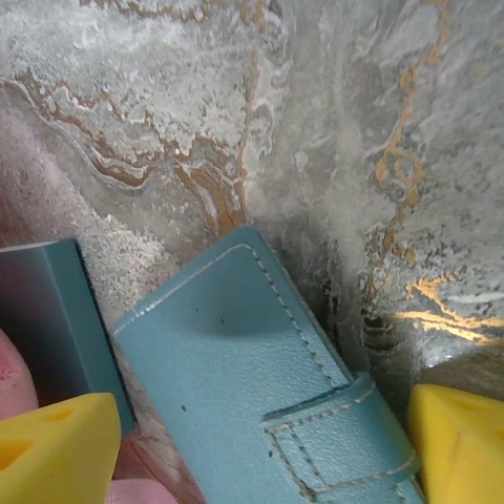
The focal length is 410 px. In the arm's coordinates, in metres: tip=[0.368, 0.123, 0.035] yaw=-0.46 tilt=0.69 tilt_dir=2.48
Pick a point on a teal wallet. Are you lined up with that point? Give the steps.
Teal wallet: pixel (256, 368)
Spot straight below the gripper: (262, 407)
Gap right in the image ≈ 0.000 m
Gap up in the image ≈ 0.013 m
Image right, in the arm's axes = (cos(yaw), sin(yaw)) = (cos(-0.46), sin(-0.46)) = (0.896, -0.444)
Image up, in the arm's axes = (-sin(yaw), cos(yaw)) = (0.444, 0.896)
Move = gap right × image right + gap up × image up = 0.000 × (0.896, -0.444) + 0.013 × (0.444, 0.896) = (0.006, 0.012) m
Target = tip + move = (0.368, 0.123) + (0.006, 0.012) = (0.374, 0.135) m
Length of the move = √(0.006² + 0.012²) = 0.013 m
Lined up (within 0.02 m)? 0.013 < 0.02, so yes
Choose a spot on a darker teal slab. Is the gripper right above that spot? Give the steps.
Darker teal slab: pixel (30, 305)
Spot straight below the gripper: (262, 407)
Gap right in the image ≈ -0.138 m
Gap up in the image ≈ -0.015 m, after correcting for the viewing angle (in raw pixels, the point is above the landing spot)
Image right, in the arm's axes = (cos(yaw), sin(yaw)) = (cos(-0.46), sin(-0.46)) = (0.896, -0.444)
Image up, in the arm's axes = (-sin(yaw), cos(yaw)) = (0.444, 0.896)
Move = gap right × image right + gap up × image up = -0.138 × (0.896, -0.444) + (-0.015) × (0.444, 0.896) = (-0.130, 0.048) m
Target = tip + move = (0.368, 0.123) + (-0.130, 0.048) = (0.238, 0.171) m
Length of the move = √((-0.130)² + 0.048²) = 0.139 m
Lined up (within 0.02 m)? 0.139 ≥ 0.02, so no
